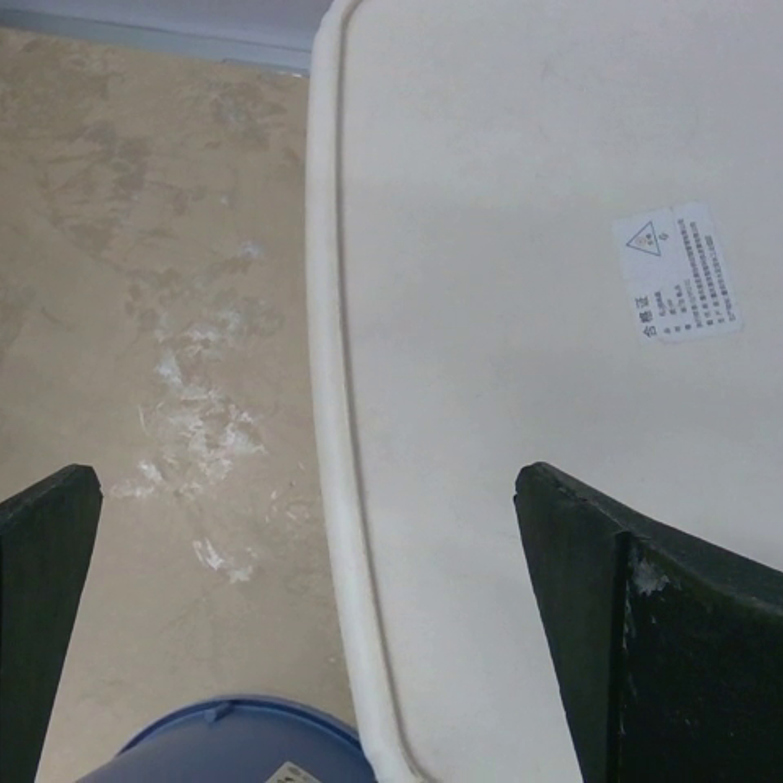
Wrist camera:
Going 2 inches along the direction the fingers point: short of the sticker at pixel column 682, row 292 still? yes
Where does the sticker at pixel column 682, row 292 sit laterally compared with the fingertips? right 5 inches
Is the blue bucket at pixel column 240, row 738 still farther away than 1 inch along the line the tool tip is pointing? no
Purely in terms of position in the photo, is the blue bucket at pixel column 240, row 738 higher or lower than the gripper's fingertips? lower
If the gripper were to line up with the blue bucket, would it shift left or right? left
